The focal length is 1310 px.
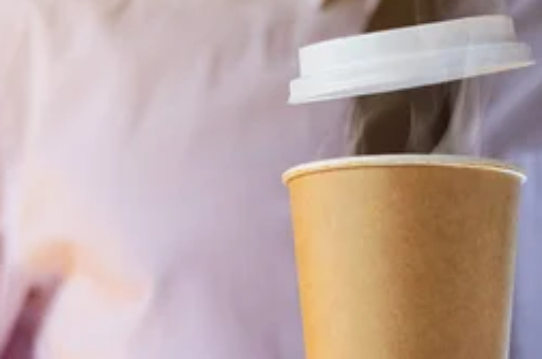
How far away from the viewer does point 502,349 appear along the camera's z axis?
20.7 inches

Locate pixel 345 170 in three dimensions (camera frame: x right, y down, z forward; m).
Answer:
(0.03, 0.00, 0.51)

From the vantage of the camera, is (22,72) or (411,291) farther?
(22,72)

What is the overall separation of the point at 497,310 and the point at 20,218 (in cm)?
34

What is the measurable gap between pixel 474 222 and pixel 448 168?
0.08ft

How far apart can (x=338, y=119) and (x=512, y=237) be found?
5.0 inches

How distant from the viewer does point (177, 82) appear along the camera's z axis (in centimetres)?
79

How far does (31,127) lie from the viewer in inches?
30.4

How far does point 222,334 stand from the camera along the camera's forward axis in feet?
2.39

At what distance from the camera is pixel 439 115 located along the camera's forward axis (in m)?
0.59

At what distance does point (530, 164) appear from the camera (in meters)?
0.78

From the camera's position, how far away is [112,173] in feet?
2.49

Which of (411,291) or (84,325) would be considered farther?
(84,325)

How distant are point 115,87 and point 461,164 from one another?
33 centimetres

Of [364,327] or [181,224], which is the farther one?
[181,224]

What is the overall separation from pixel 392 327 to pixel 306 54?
12 cm

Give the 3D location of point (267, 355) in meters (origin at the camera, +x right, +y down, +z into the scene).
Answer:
(0.00, 0.10, 0.72)

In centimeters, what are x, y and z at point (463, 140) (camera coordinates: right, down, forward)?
(9, -2, 60)

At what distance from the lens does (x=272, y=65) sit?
0.78 metres

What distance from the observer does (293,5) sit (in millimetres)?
797

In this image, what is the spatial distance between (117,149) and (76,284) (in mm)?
81
